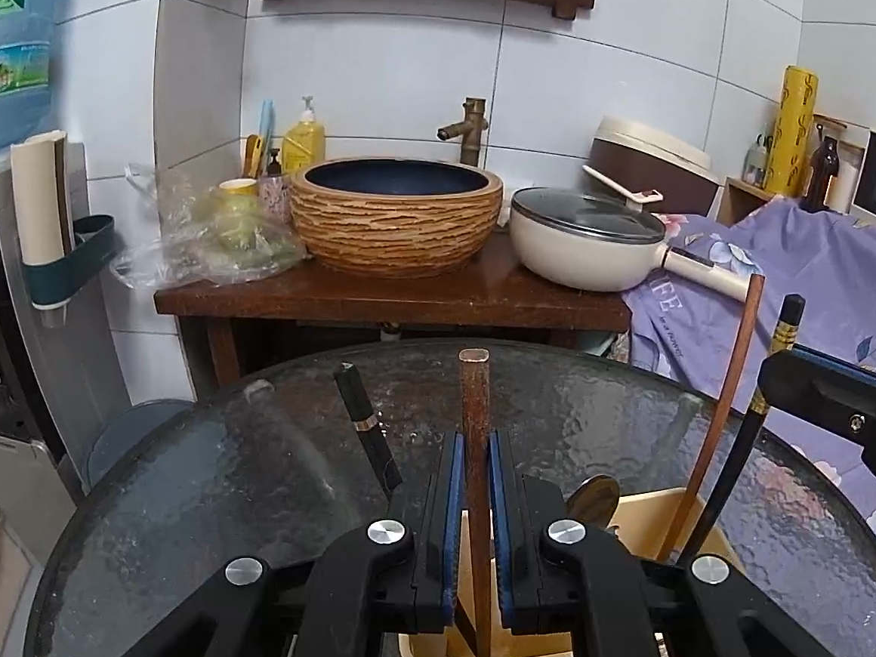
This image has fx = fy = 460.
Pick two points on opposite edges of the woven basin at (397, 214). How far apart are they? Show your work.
True size: about 34.6 cm
Opposite edges: (290, 215), (497, 221)
Size in the image = sqrt((497 - 290)^2 + (221 - 215)^2) = 207 px
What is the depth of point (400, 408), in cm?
47.1
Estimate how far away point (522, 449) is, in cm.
44.1
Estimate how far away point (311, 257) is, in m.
0.765
